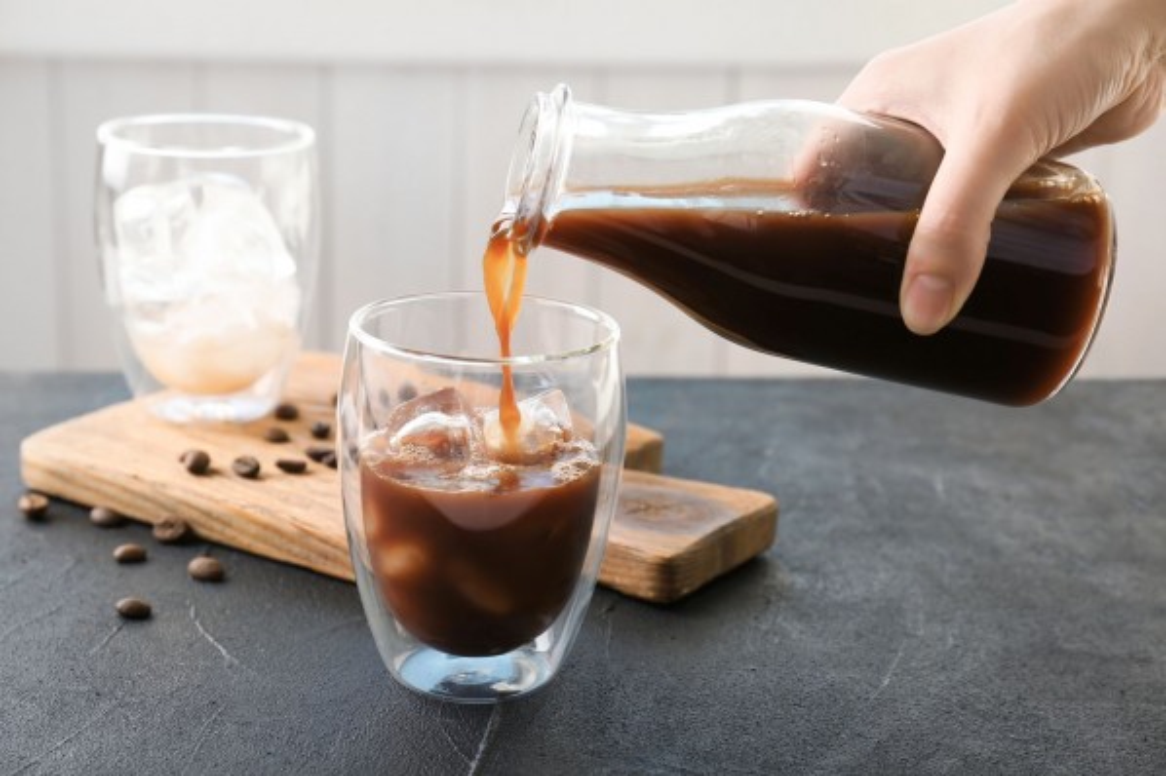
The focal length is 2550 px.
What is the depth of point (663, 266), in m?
0.795
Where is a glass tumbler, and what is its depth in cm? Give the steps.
Position in the image: (478, 492)
Edges: (470, 702), (482, 297)
Size in pixels = √((482 - 470)² + (702 - 297)²) = 405 px
True size ≈ 12.5 cm
Depth = focal length × true size / size in pixels = 2550 × 12.5 / 405 = 78.7 cm
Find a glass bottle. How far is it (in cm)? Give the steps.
Position in the image: (816, 238)
Edges: (511, 162), (1102, 309)
Size in pixels = √((1102 - 511)² + (309 - 162)²) = 609 px
True size ≈ 18.7 cm
Depth = focal length × true size / size in pixels = 2550 × 18.7 / 609 = 78.3 cm
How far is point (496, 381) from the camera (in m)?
0.765
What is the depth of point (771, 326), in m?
0.797
